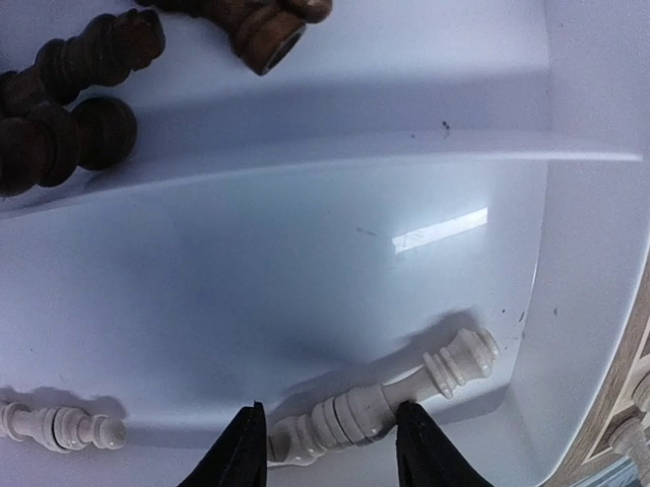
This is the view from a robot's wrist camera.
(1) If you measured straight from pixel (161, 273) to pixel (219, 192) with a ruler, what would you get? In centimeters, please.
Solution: 2.7 cm
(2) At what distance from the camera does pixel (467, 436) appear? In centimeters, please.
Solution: 10.7 cm
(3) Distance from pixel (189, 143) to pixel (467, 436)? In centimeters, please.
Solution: 12.4 cm
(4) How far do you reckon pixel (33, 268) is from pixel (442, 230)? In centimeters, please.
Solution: 11.3 cm
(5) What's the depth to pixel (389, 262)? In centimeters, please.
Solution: 8.6 cm
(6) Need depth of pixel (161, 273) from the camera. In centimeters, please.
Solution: 8.3 cm
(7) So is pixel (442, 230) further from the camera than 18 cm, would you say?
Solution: no
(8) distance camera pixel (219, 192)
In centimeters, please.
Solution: 7.5 cm
